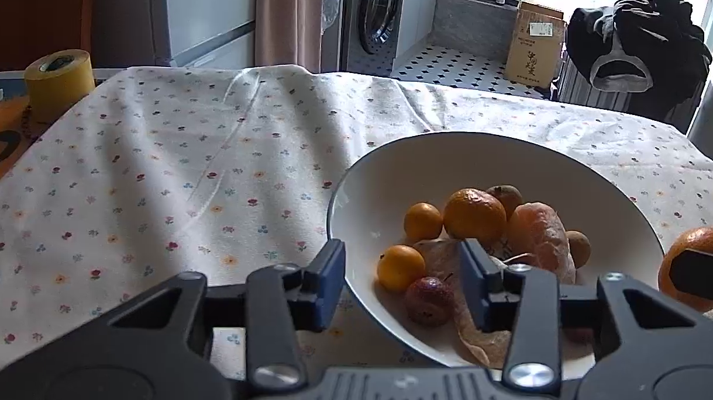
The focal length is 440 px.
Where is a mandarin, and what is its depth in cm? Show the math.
Location: (475, 215)
Endpoints: (444, 208), (506, 224)
Size in pixels = sqrt((506 - 444)**2 + (224 - 208)**2) = 64 px
Actual size ~ 3.8 cm
Depth = focal length * actual size / size in pixels = 440 * 3.8 / 64 = 26.1 cm
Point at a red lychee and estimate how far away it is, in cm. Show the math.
Location: (428, 301)
Endpoints: (404, 301), (453, 301)
Size in pixels = 453 - 404 = 49 px
Actual size ~ 2.5 cm
Depth = focal length * actual size / size in pixels = 440 * 2.5 / 49 = 22.4 cm
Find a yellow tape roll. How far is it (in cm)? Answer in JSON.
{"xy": [58, 83], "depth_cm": 31.7}
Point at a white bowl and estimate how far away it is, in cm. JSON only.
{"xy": [526, 159], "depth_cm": 31.4}
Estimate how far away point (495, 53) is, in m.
2.642
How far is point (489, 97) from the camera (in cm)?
47.3
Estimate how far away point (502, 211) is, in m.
0.252
